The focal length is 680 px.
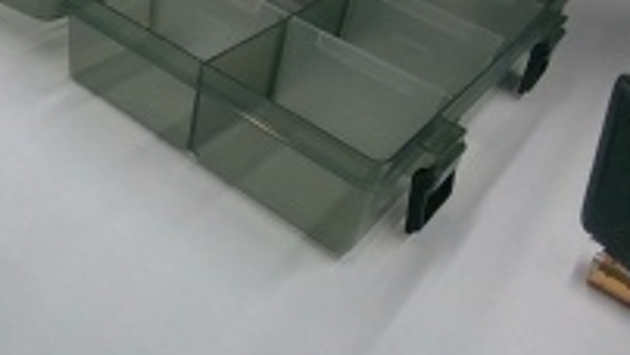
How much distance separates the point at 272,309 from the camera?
19.8 cm

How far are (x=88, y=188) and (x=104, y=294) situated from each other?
42 millimetres

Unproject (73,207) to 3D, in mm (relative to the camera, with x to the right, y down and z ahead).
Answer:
(-76, 9, 205)

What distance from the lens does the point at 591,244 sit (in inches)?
10.02

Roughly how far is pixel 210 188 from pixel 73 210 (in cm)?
4.6

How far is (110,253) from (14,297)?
30 millimetres

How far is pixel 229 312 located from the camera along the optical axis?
19.2 centimetres

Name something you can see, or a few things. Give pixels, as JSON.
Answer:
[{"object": "loose battery", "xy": [622, 284]}]

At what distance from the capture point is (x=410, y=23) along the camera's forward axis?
0.27m

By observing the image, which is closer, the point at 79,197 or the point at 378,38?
the point at 79,197

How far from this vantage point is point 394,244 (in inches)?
9.05

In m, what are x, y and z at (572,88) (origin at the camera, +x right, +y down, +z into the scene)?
(0.120, -0.043, 0.338)

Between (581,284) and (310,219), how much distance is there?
0.305 ft

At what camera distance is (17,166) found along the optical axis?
21.1cm

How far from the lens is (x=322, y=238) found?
218 mm

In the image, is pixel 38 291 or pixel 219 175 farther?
pixel 219 175

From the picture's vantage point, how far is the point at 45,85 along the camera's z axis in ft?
0.80
